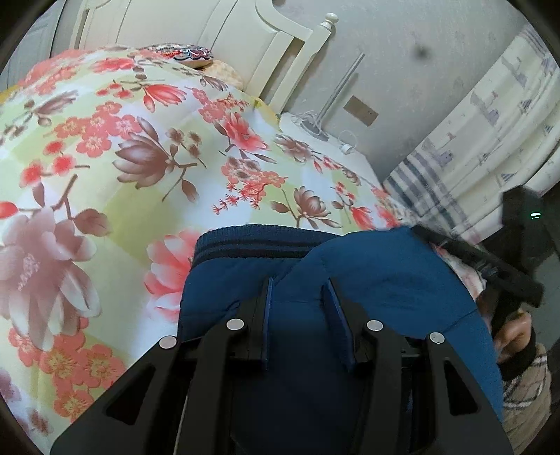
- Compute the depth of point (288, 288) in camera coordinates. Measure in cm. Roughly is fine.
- 12cm
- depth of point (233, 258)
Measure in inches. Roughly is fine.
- 5in
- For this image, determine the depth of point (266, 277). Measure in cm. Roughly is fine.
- 12cm
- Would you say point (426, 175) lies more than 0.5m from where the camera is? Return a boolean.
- True
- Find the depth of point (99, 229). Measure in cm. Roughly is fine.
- 9cm
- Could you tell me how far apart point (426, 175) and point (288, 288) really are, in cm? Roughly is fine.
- 96cm
